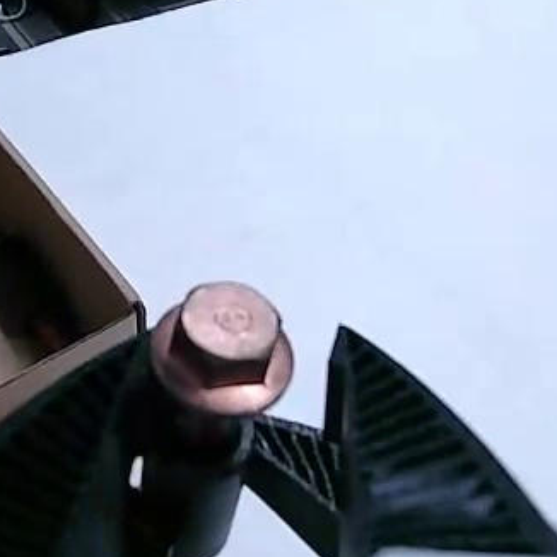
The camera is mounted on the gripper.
### What's the grasp width for the copper-coloured bolt near (221, 351) in millimetres? Tell me briefly.
About 19 millimetres, judging by the image.

### What's the camera's distance to the copper-coloured bolt near (221, 351) in millimetres? Tell me briefly.
It's roughly 106 millimetres from the lens.

